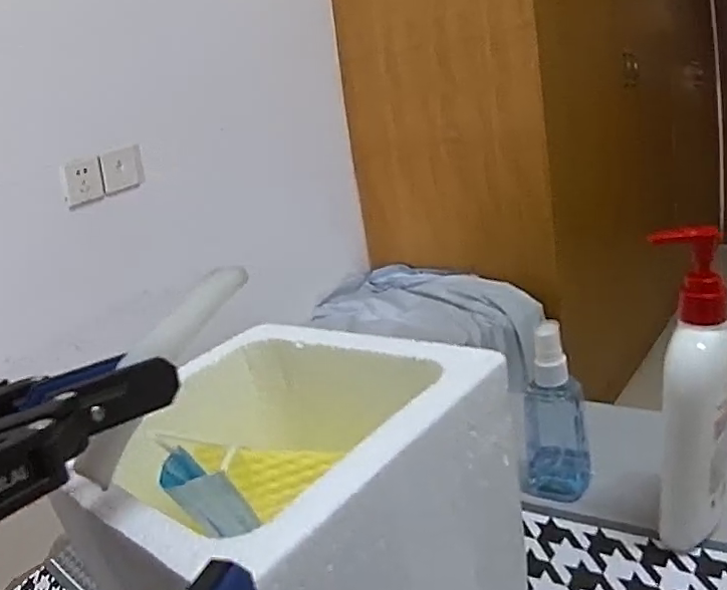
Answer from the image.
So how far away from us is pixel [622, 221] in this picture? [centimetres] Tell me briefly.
Pixel [622, 221] lies at roughly 182.7 cm from the camera.

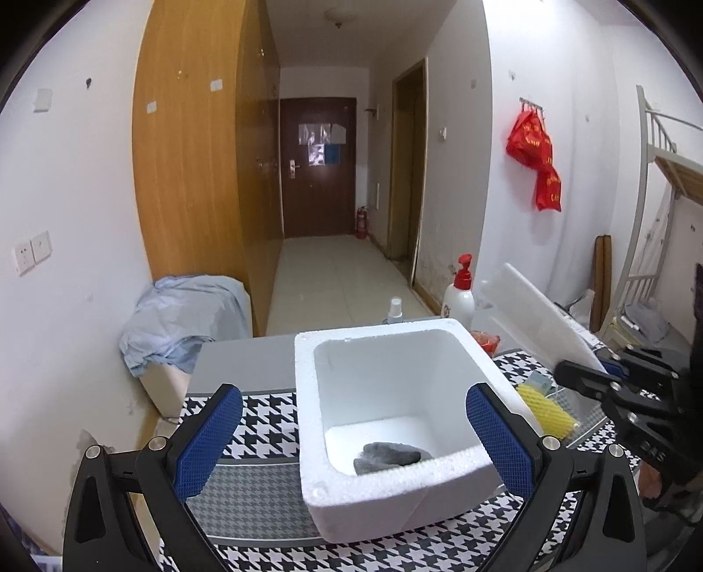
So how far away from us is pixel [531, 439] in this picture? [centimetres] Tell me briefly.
Pixel [531, 439] lies at roughly 6.6 cm from the camera.

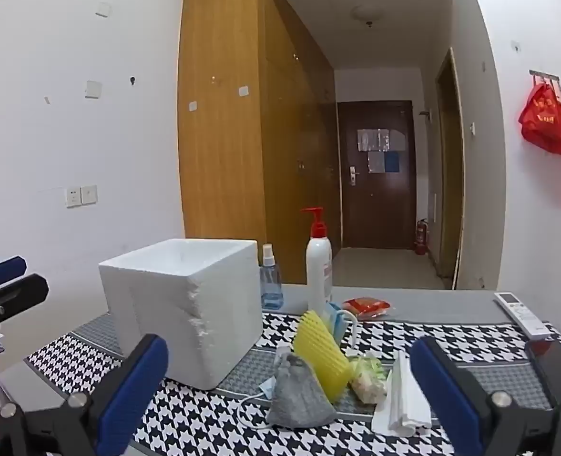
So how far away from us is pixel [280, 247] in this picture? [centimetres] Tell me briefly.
Pixel [280, 247] lies at roughly 187.0 cm from the camera.

